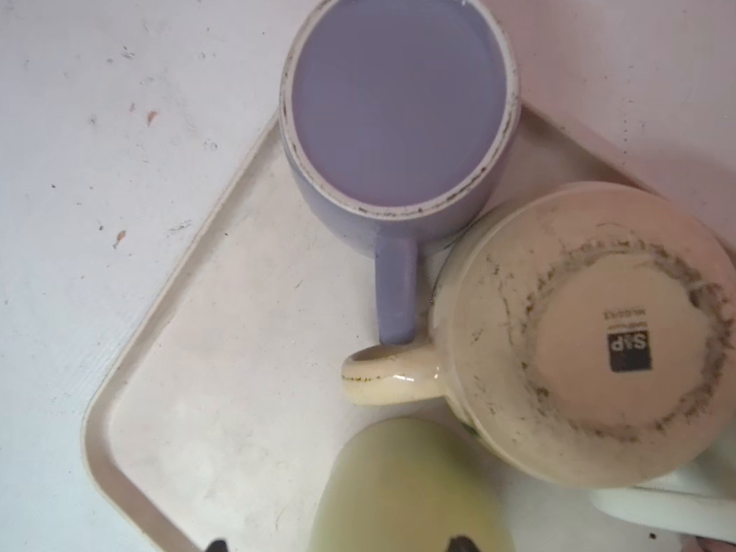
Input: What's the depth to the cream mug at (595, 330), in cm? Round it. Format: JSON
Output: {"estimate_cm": 14}
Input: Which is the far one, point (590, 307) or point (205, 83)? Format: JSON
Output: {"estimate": "point (205, 83)"}
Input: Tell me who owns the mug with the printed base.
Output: Can't tell from the photo
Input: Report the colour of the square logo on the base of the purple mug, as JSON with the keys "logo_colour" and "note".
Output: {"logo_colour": null, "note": "The purple mug's base has no visible logo; the dark square logo is on the cream mug's base."}
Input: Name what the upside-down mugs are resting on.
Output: A pale tray
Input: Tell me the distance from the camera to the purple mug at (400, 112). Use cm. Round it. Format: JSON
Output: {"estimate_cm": 15}
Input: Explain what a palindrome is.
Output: A palindrome is a word or phrase that reads the same backwards as forwards, such as "level".
